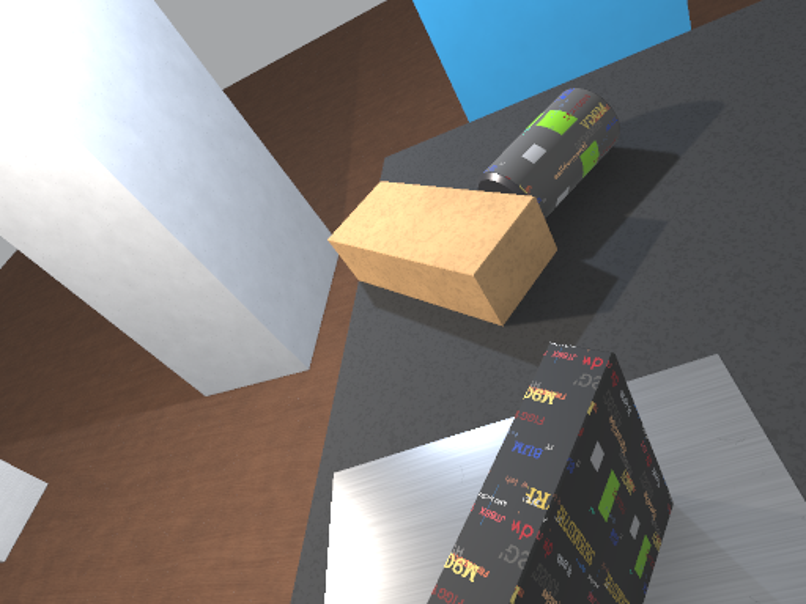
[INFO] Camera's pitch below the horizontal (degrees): 38°
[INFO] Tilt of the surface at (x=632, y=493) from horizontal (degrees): 90°
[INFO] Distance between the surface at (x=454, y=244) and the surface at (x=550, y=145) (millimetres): 120 mm
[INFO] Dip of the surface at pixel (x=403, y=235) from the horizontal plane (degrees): 0°
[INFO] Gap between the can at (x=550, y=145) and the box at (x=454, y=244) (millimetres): 7 mm
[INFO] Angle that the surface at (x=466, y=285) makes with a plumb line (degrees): 0°
